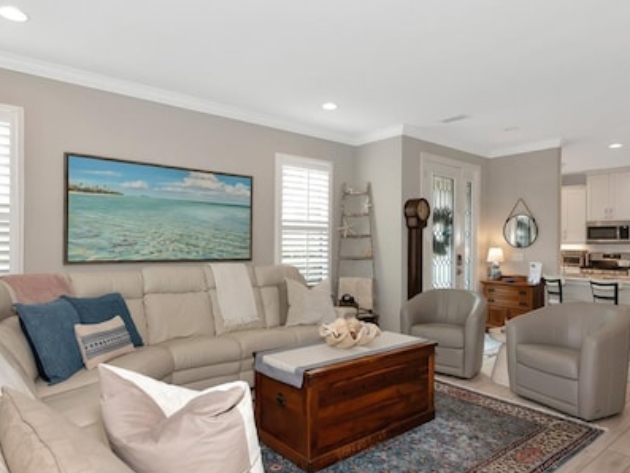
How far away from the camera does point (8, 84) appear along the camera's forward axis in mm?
3343

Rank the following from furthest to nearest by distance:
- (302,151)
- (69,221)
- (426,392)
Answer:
1. (302,151)
2. (69,221)
3. (426,392)

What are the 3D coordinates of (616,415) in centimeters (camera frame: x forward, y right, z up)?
(322, 226, -134)

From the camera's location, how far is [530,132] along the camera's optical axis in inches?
212

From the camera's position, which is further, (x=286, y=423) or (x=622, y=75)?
(x=622, y=75)

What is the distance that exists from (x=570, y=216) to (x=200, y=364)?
23.9ft

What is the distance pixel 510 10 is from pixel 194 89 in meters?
2.66

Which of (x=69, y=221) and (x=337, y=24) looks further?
(x=69, y=221)

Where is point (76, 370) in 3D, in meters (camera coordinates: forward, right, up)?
(2.64, -1.46, -0.83)

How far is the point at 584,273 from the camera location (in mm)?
6774

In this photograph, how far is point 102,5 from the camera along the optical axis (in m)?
2.59

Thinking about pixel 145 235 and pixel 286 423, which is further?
pixel 145 235

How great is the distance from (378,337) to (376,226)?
2.49 meters

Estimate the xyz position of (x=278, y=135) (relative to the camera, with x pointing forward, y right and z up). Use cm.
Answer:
(497, -42, 114)

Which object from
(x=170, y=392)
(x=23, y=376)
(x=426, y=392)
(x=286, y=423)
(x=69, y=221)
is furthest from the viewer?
(x=69, y=221)

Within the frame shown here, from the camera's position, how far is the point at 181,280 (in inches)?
151

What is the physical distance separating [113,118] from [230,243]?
1573mm

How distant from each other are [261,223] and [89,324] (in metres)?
2.24

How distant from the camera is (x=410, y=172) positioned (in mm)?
5239

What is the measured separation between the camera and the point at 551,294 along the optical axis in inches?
210

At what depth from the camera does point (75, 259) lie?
11.8 feet

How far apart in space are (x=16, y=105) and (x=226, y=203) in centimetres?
190

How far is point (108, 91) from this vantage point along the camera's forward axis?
380 cm
